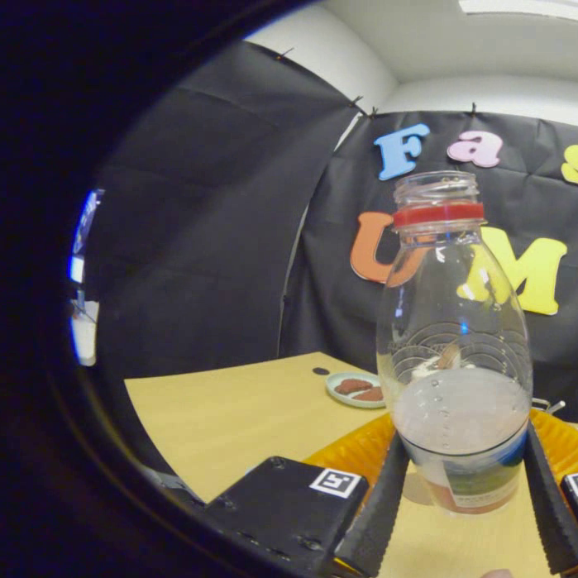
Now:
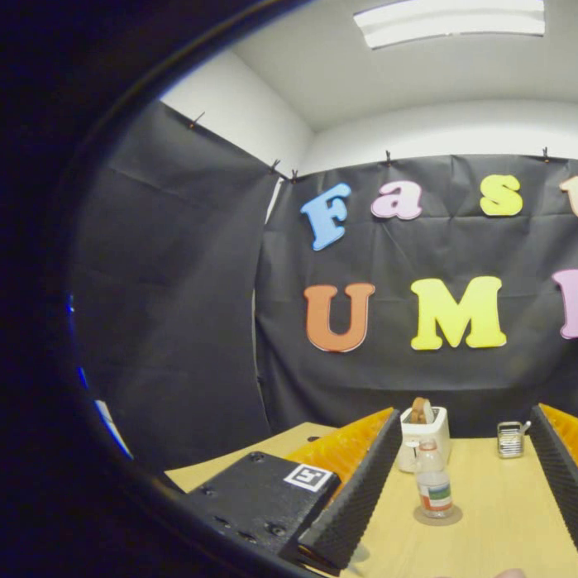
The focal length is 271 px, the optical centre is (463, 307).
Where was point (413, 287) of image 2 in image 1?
[474, 232]
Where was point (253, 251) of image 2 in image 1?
[316, 172]
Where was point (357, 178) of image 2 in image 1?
[438, 122]
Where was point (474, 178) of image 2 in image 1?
[559, 144]
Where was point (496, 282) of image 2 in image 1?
[561, 248]
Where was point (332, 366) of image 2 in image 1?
[366, 297]
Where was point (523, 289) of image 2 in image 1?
out of view
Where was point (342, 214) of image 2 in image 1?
[416, 151]
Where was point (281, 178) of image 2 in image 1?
[360, 113]
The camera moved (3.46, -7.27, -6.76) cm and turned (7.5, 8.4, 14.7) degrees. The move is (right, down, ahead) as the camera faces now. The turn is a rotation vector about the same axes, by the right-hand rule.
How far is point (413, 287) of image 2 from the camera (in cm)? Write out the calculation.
Same point in image 1: (474, 232)
Lens distortion: too large to triangulate
Depth ≈ 103.2 cm
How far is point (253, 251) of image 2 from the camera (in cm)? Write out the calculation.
Same point in image 1: (316, 172)
Lens distortion: too large to triangulate
Depth ≈ 106.7 cm
